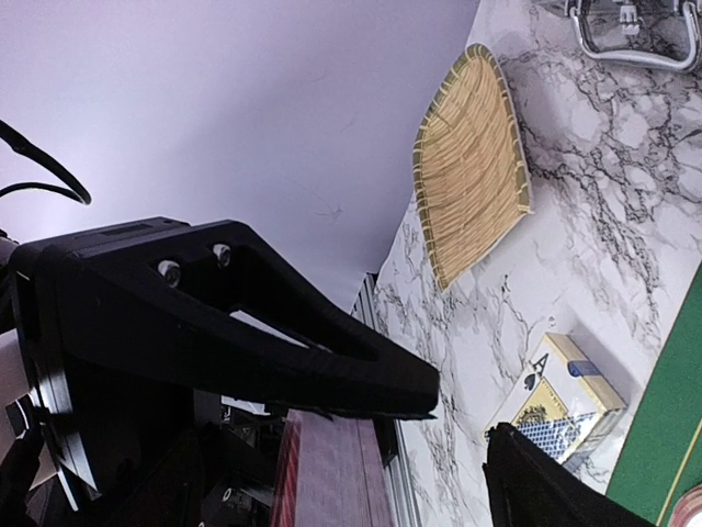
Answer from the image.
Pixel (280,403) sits 0.067 metres from the camera.
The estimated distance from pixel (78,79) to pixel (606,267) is 0.605 metres.
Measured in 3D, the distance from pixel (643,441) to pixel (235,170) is 0.530 metres.
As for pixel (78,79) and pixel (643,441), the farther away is pixel (78,79).
